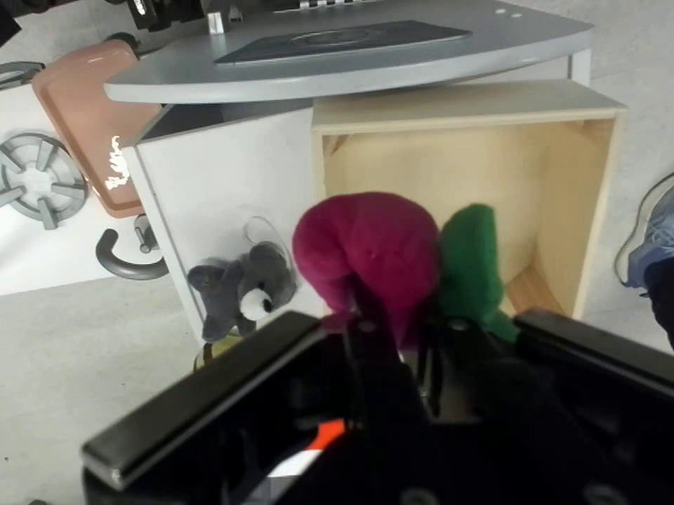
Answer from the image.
Which one's further back, the pink plush toy at 378,246 or pixel 102,241?
Farther: pixel 102,241
Which one is more in the foreground, pixel 312,338 or pixel 62,90?
Looks like pixel 312,338.
What is the distance between the camera and pixel 367,282? Measure in inches. A rough figure will do.
Its depth is about 6 in.
How much distance lies between the pink plush toy at 378,246 and pixel 572,294, point to point? Measure in inches. A rough figure will do.
The distance is about 6 in.
Is it the case that pixel 67,173 is closer to the camera than pixel 572,294? (yes/no)
No
So how far away from us is pixel 167,158 in this picture? Measure in inches. A rough figure will do.
Estimated at 12 in.
How far would I have to move to get from pixel 167,158 to pixel 367,282 in a straight line? Measure in inches. A rough figure will do.
Straight line: 8 in.
